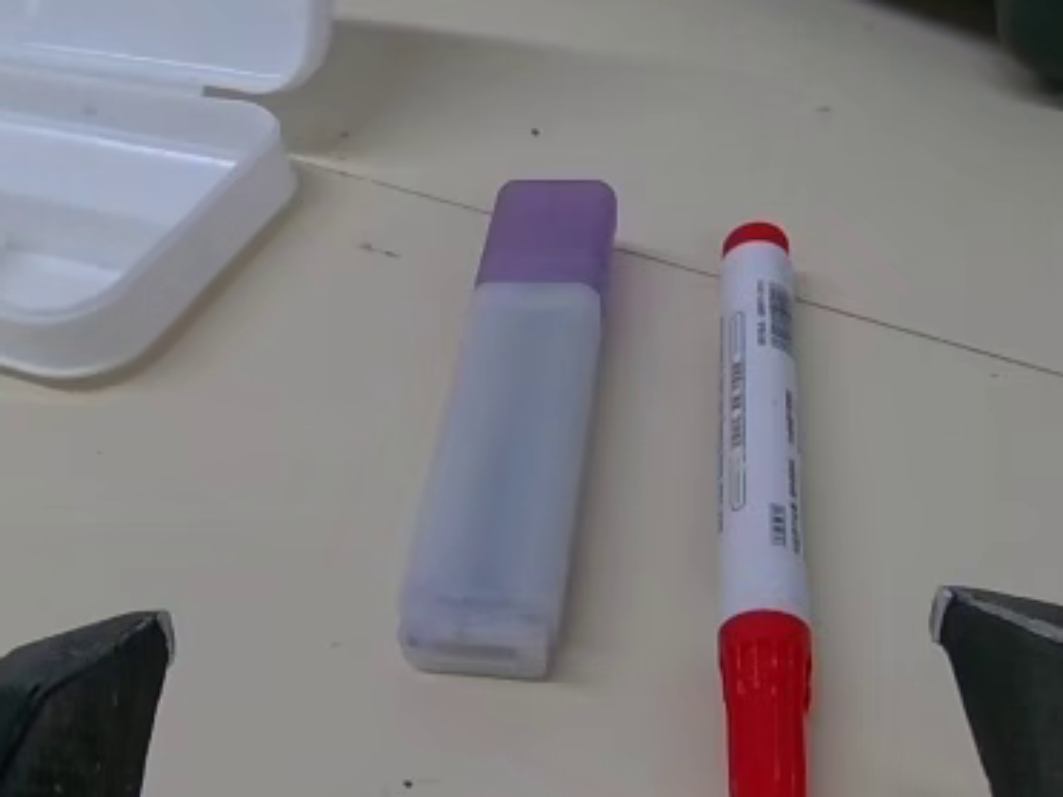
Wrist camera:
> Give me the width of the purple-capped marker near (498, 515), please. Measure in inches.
1.0 in
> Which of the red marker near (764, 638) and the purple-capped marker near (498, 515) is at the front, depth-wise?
the red marker
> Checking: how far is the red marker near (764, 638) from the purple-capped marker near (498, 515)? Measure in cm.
4.9 cm
